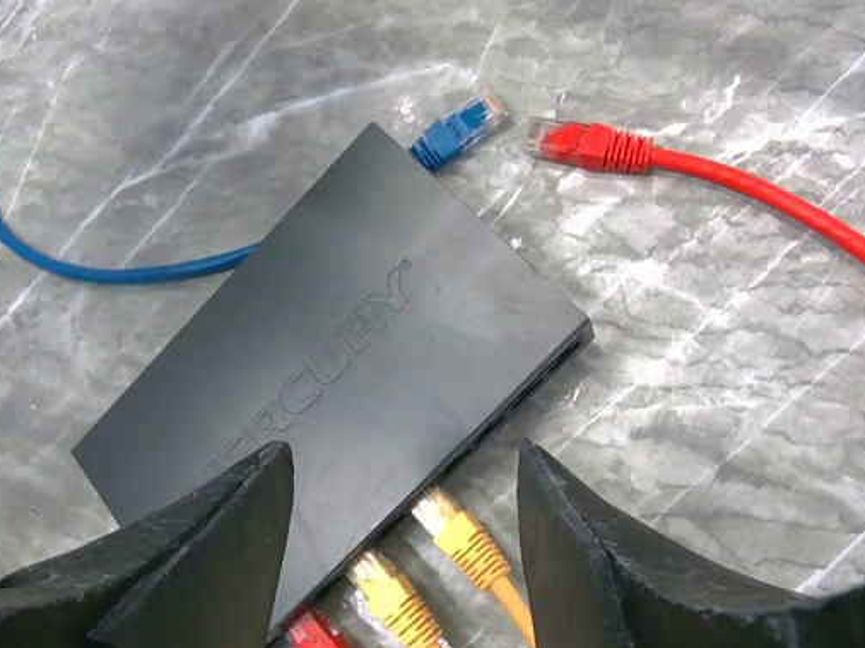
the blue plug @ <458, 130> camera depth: 24.2 centimeters
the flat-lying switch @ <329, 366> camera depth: 21.8 centimeters
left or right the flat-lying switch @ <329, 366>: Left
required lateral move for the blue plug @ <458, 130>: Right
